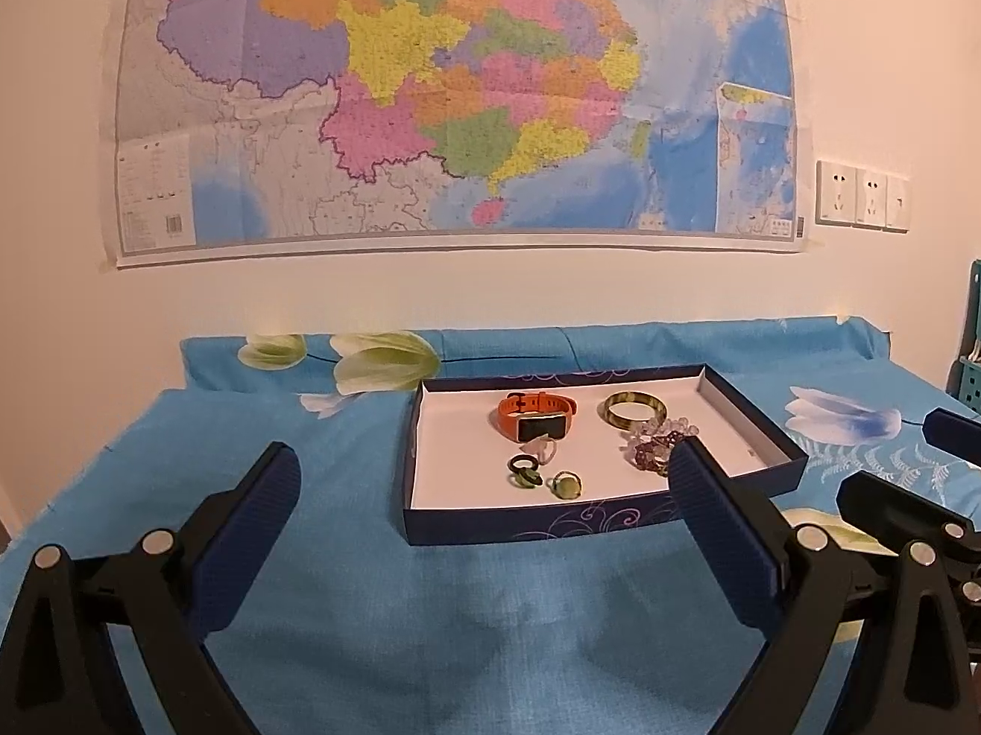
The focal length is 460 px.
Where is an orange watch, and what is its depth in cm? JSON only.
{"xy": [525, 417], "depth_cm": 36.7}
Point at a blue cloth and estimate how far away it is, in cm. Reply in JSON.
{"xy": [559, 669], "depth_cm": 17.4}
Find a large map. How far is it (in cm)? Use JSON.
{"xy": [410, 37], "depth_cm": 42.6}
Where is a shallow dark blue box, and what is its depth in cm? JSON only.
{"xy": [770, 453], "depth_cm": 31.7}
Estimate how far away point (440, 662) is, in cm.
17.9
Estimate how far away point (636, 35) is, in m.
0.431
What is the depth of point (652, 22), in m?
0.427
